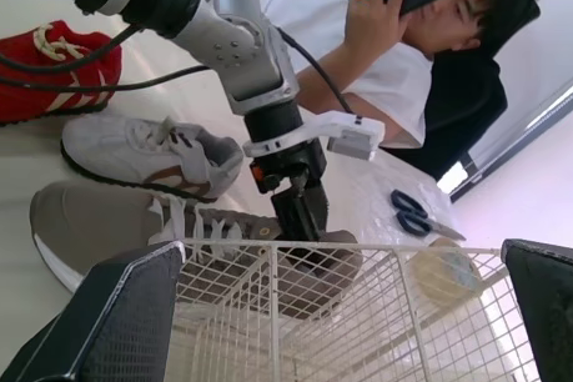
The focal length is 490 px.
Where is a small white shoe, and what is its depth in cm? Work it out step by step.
Location: (172, 157)
Endpoints: (62, 136), (239, 170)
Span in the image = sqrt((239 - 62)**2 + (170 - 136)**2) = 180 px
Physical span ~ 15.2 cm
Distance = focal length * physical span / span in the image = 490 * 15.2 / 180 = 41.4 cm
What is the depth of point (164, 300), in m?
0.091
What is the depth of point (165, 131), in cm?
43.7
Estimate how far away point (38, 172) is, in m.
0.389
